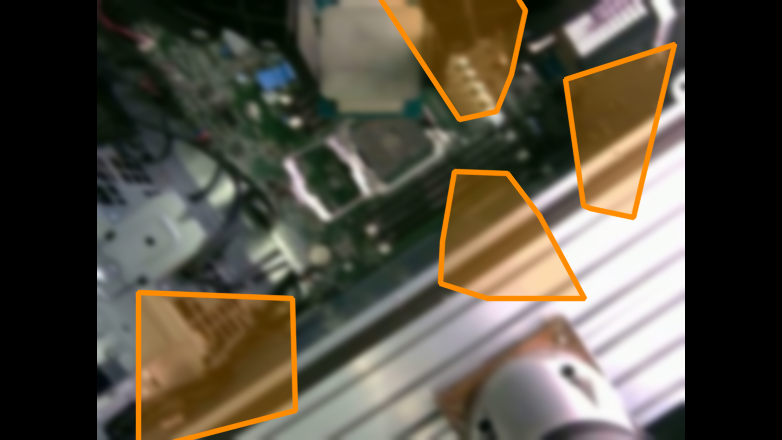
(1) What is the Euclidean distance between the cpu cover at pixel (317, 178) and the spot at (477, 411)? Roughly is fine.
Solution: 27 cm
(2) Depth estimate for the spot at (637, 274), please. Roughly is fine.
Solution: 37 cm
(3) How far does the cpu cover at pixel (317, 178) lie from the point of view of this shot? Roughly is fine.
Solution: 33 cm
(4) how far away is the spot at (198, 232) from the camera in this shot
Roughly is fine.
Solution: 25 cm
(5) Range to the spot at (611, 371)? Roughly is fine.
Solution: 38 cm
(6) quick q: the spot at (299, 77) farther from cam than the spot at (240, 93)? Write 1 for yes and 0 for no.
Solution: 0
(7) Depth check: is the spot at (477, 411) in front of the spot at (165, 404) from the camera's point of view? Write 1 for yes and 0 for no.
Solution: 0
